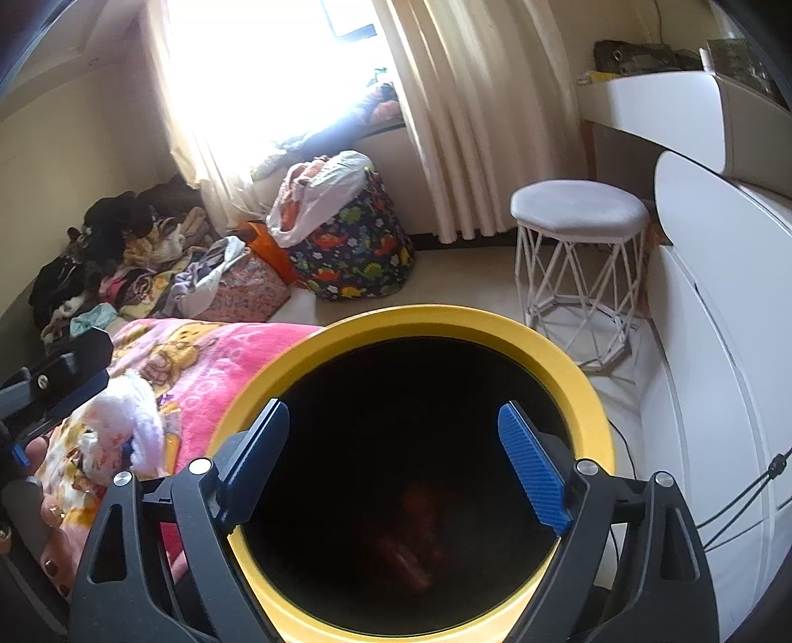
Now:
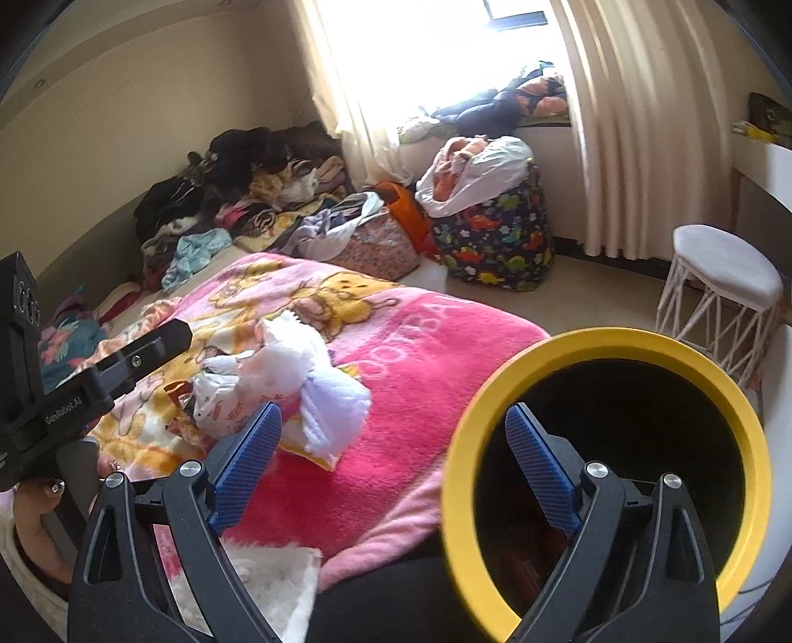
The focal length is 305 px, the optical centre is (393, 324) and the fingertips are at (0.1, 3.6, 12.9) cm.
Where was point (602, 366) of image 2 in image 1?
[381, 348]
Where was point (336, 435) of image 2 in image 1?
[152, 460]
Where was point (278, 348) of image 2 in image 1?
[103, 397]
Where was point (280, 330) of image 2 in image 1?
[113, 384]
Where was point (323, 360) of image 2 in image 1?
[149, 402]
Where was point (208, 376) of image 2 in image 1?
[86, 435]
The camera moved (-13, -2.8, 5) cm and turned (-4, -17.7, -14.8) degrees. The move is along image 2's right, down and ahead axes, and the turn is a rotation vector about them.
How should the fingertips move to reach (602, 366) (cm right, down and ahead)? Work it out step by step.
Match in image 1: (381, 348)
Lens distortion: too large to triangulate
Estimated depth ≈ 22.1 cm
Right of the camera ≈ 18.4 cm
Down from the camera ≈ 3.6 cm
Offset = (right, down, depth) - fingertips = (18.4, 3.6, 22.1) - (0.1, 3.6, 12.9) = (18.3, 0.0, 9.2) cm
Between the fingers? no
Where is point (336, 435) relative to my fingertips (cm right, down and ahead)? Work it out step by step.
Match in image 1: (152, 460)
Lens distortion: too large to triangulate
Estimated depth ≈ 19.5 cm
Right of the camera ≈ -3.9 cm
Down from the camera ≈ 7.5 cm
Offset = (right, down, depth) - fingertips = (-3.9, 7.5, 19.5) - (0.1, 3.6, 12.9) = (-4.0, 3.9, 6.6) cm
Between the fingers? no
